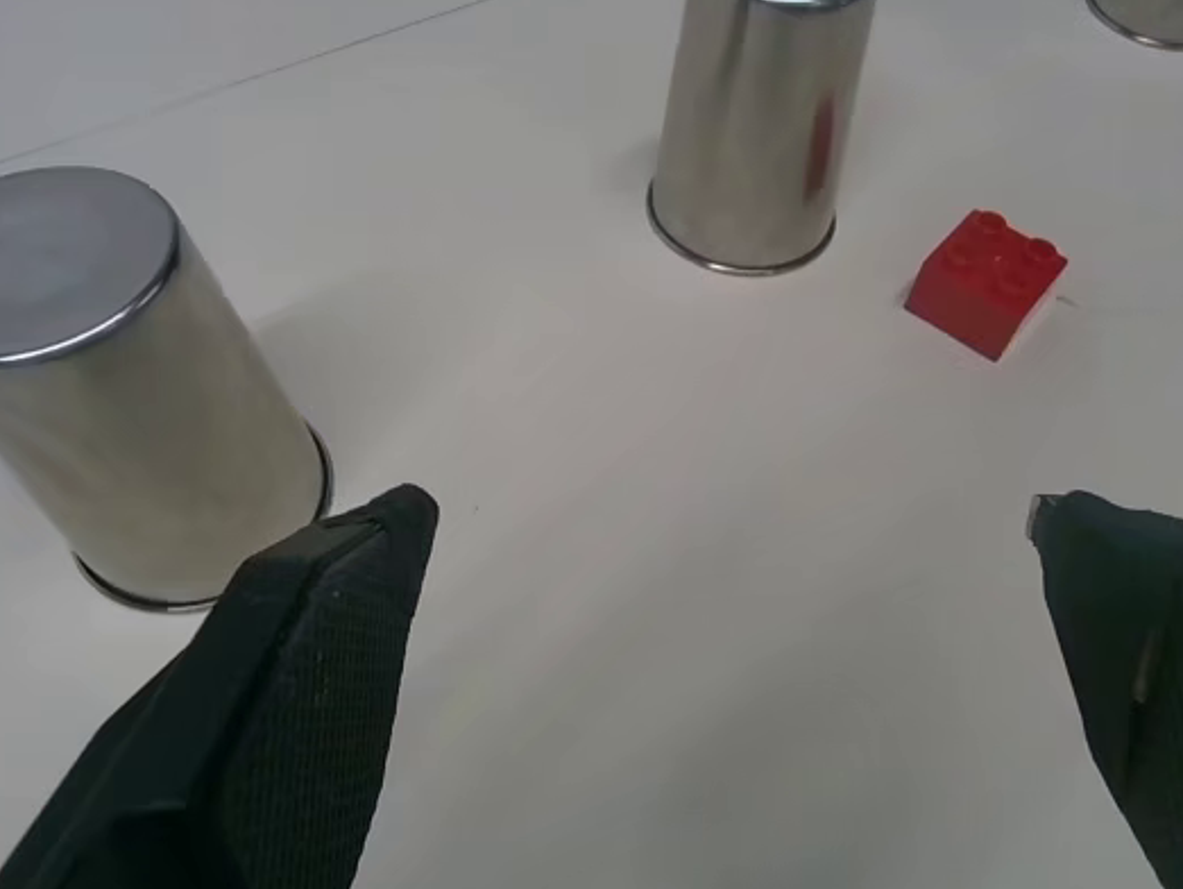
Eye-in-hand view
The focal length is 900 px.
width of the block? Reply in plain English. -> The real-world width of the block is close to 3.2 centimeters.
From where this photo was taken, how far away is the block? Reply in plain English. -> From the viewpoint of this photo, the block is 25.3 centimeters away.
